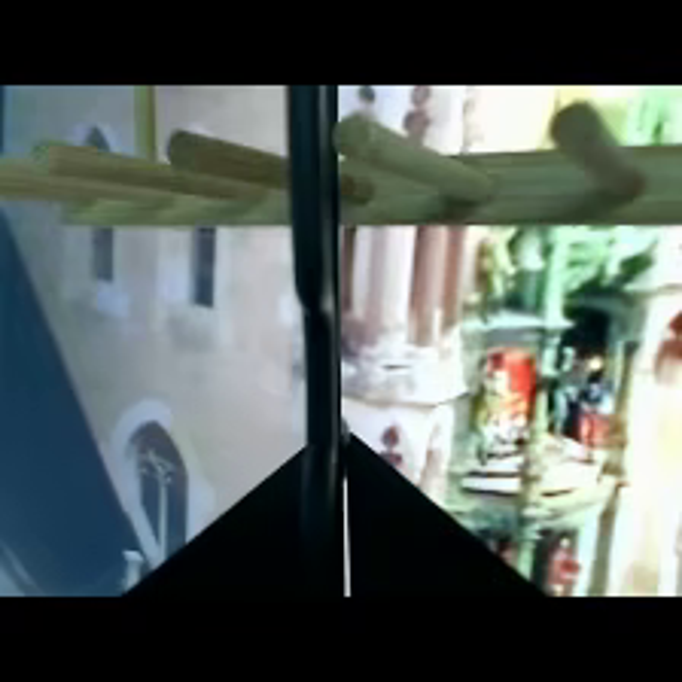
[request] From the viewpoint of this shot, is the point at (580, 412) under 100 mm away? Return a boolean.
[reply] False
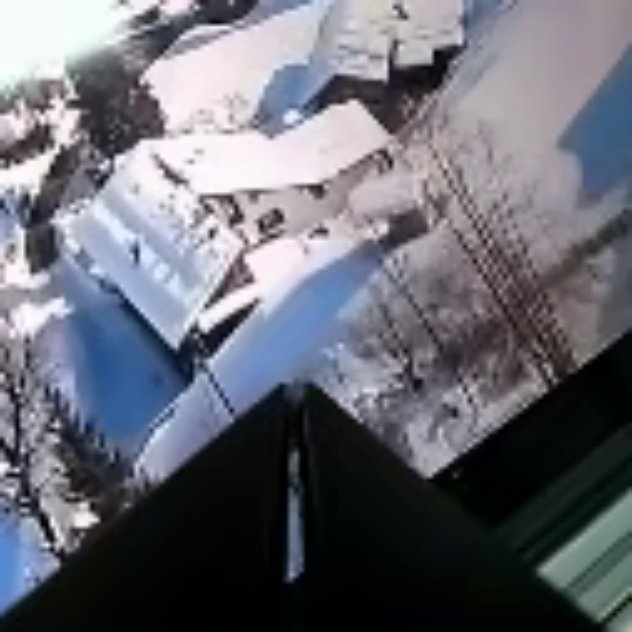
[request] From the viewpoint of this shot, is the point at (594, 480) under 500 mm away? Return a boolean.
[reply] False
